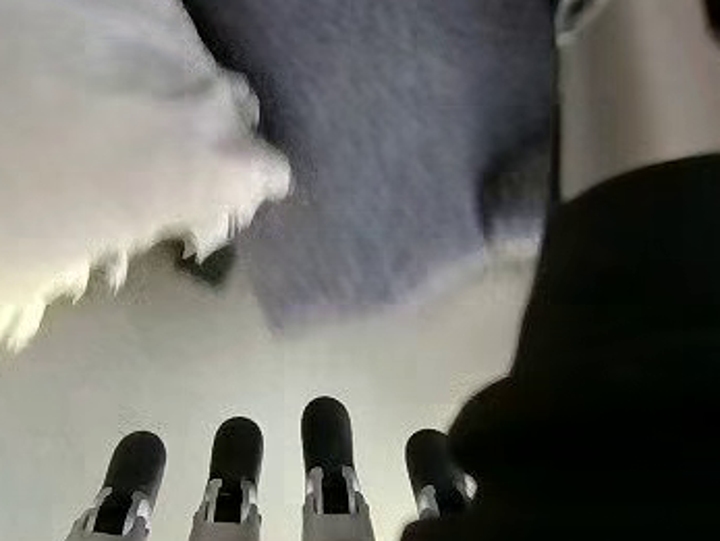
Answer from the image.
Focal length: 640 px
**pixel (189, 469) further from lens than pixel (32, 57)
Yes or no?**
yes

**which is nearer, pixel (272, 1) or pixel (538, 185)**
pixel (272, 1)

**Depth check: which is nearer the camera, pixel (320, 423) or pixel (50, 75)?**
pixel (320, 423)

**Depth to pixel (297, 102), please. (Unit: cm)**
approximately 49.6 centimetres

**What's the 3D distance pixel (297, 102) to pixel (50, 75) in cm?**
approximately 18.1 centimetres

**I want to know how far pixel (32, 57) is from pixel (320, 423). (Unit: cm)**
approximately 39.4 centimetres

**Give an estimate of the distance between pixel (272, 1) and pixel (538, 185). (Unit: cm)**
approximately 29.0 centimetres

